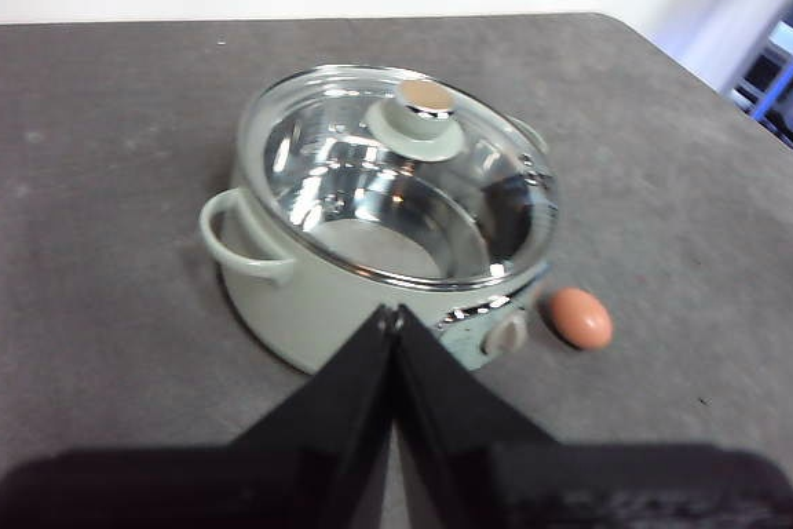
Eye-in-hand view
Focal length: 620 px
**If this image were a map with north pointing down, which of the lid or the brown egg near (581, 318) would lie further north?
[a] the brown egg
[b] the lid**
[a] the brown egg

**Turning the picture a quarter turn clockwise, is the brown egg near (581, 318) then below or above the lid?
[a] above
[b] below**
[b] below

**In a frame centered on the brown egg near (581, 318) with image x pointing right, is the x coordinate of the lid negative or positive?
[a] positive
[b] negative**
[b] negative

